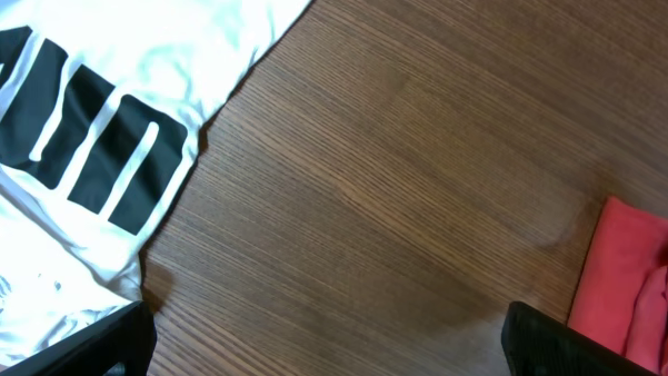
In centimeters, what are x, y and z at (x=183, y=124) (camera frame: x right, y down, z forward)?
(-9.7, -4.1, 23.2)

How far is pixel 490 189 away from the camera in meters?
0.263

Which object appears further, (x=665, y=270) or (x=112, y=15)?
(x=665, y=270)

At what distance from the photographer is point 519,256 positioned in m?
0.265

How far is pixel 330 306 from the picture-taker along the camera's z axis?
254 mm

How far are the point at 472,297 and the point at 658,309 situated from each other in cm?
14.0

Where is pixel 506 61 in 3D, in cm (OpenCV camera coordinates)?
(12.6, -9.2, 26.3)

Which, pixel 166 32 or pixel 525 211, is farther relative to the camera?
pixel 525 211

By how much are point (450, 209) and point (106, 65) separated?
24.8 cm

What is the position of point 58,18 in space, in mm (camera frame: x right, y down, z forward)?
(-172, -106, 223)

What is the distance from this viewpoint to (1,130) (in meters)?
0.225

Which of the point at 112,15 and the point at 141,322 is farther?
the point at 112,15

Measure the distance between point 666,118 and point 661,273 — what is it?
117 mm

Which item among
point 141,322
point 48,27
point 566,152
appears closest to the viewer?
point 141,322

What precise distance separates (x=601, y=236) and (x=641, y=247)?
0.106 feet

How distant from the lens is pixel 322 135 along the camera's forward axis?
253 mm

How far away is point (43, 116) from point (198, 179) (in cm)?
10.0

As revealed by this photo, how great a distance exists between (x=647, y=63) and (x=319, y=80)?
0.248 m

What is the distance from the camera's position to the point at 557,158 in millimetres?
267

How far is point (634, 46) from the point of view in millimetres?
271

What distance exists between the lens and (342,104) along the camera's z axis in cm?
25.4

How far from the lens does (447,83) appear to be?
10.22 inches

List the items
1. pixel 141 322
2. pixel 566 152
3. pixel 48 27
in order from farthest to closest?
pixel 566 152 → pixel 48 27 → pixel 141 322
